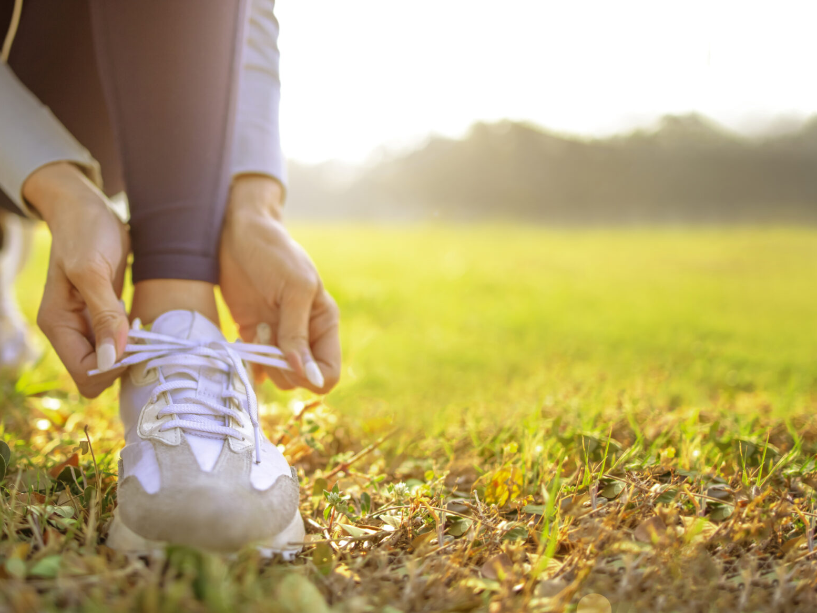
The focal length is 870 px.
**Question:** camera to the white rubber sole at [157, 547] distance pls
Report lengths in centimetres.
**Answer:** 42.6

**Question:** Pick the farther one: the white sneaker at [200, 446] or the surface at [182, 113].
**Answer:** surface at [182, 113]

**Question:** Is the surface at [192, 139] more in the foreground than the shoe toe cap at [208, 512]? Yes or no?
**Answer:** no

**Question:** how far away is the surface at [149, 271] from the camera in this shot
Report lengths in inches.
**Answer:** 22.1

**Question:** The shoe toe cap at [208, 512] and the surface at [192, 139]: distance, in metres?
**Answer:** 0.270

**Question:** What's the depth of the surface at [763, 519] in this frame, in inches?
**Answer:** 19.0

